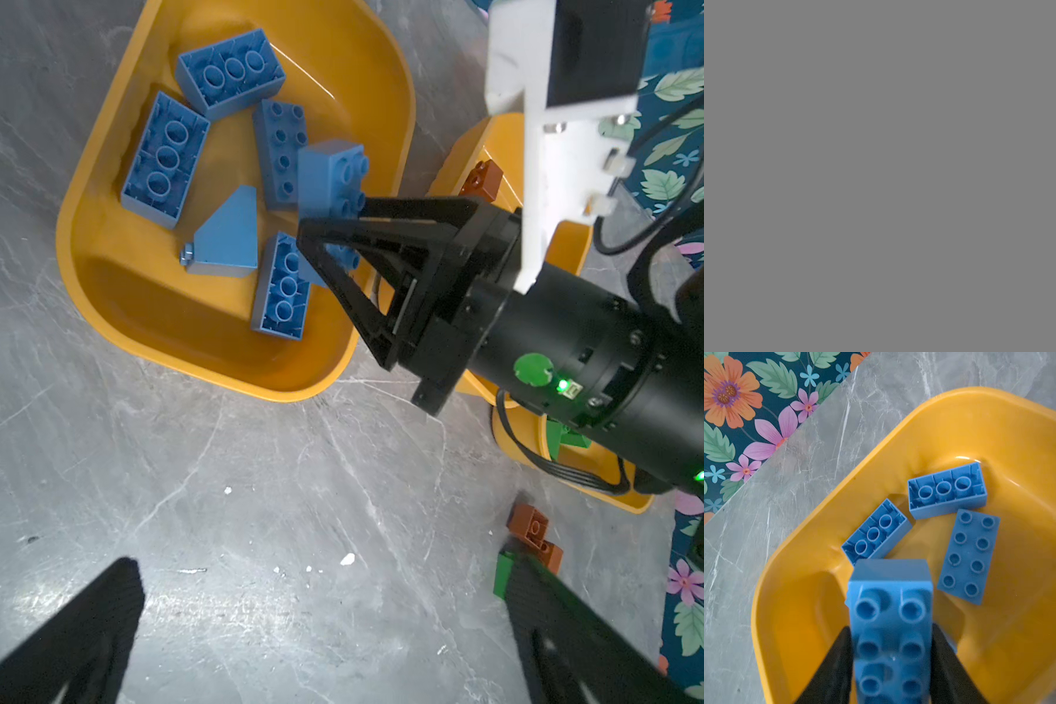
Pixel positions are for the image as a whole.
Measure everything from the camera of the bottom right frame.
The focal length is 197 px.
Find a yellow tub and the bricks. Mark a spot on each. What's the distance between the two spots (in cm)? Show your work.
Yellow tub: pixel (1049, 458), depth ≈ 13.4 cm
Bricks: pixel (968, 556), depth ≈ 14.9 cm
Difference in the image plane ≈ 8.1 cm
Depth difference = 14.9 − 13.4 = 1.5 cm
Total distance = √(difference in the image plane² + depth difference²) = √(8.1² + 1.5²) = 8.2 cm
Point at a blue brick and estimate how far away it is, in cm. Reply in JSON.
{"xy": [892, 592], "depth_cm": 7.2}
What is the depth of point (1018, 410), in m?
0.131
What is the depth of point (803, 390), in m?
0.382
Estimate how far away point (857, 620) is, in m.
0.074
